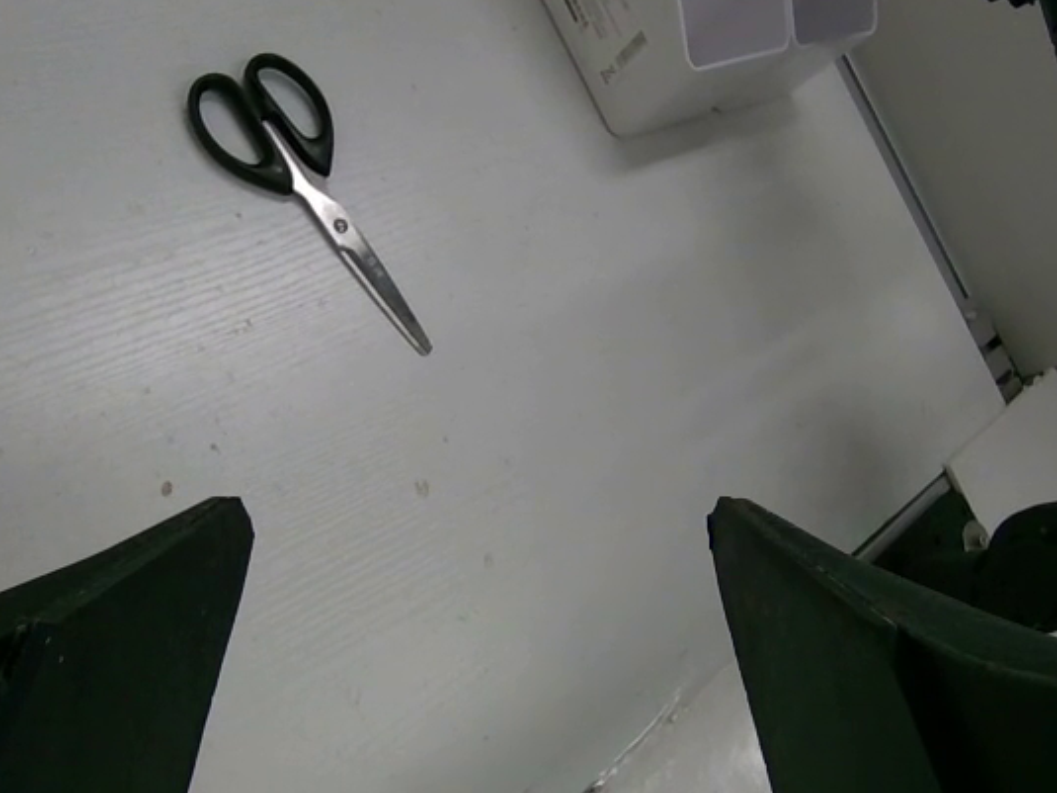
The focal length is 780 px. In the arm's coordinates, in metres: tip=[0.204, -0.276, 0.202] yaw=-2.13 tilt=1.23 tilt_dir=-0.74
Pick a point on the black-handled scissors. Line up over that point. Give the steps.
Black-handled scissors: at (287, 151)
Spot straight below the gripper: (279, 595)
Gap right in the image: about -0.015 m
Gap up in the image: about 0.199 m
Image right, in the arm's axes = (cos(yaw), sin(yaw)) = (cos(-2.13), sin(-2.13)) = (-0.531, -0.848)
Image up, in the arm's axes = (-sin(yaw), cos(yaw)) = (0.848, -0.531)
Move = gap right * image right + gap up * image up = -0.015 * (-0.531, -0.848) + 0.199 * (0.848, -0.531) = (0.177, -0.093) m
Target = tip + move = (0.204, -0.276) + (0.177, -0.093) = (0.381, -0.369) m
Distance to move = sqrt(0.177^2 + (-0.093)^2) = 0.200 m
Lined up before the move (within 0.02 m)? 0.200 >= 0.02, so no
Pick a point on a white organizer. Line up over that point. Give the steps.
White organizer: at (676, 30)
Spot straight below the gripper: (279, 595)
Gap right in the image: about 0.161 m
Gap up in the image: about 0.282 m
Image right, in the arm's axes = (cos(yaw), sin(yaw)) = (cos(-2.13), sin(-2.13)) = (-0.531, -0.848)
Image up, in the arm's axes = (-sin(yaw), cos(yaw)) = (0.848, -0.531)
Move = gap right * image right + gap up * image up = 0.161 * (-0.531, -0.848) + 0.282 * (0.848, -0.531) = (0.154, -0.286) m
Target = tip + move = (0.204, -0.276) + (0.154, -0.286) = (0.358, -0.562) m
Distance to move = sqrt(0.154^2 + (-0.286)^2) = 0.325 m
Lined up before the move (within 0.02 m)? 0.325 >= 0.02, so no
